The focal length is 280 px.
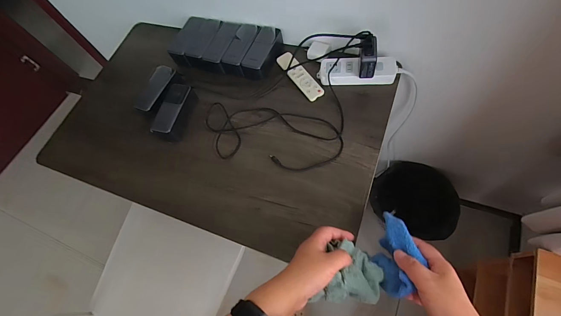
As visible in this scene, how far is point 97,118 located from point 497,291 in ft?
3.522

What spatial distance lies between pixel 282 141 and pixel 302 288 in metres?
0.324

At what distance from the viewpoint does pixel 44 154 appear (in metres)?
0.711

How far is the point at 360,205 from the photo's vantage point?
0.529 m

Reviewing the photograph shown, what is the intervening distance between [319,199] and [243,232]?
15.9 centimetres

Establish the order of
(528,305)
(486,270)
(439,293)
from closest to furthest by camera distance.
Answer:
1. (439,293)
2. (528,305)
3. (486,270)

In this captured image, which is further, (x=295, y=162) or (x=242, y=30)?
(x=242, y=30)

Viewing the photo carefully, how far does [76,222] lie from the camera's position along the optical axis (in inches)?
59.89

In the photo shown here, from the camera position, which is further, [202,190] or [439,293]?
[202,190]

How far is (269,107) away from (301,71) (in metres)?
0.115

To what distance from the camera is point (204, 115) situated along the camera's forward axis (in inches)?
26.29

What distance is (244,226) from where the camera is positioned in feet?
1.789

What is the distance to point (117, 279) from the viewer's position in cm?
85.7

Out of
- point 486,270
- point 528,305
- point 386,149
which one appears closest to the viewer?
point 528,305

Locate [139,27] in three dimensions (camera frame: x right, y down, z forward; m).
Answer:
(-0.425, -0.393, 0.844)

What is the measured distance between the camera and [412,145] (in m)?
0.987

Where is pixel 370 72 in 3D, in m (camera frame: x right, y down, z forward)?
(0.184, -0.174, 0.574)

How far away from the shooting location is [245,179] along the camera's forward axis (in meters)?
0.581

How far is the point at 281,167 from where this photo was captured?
0.581 m

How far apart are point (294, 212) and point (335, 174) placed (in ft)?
0.364

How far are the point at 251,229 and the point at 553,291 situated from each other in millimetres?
577

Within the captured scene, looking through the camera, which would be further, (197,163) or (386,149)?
(386,149)

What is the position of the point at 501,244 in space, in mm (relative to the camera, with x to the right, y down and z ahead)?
(828, 326, 1054)
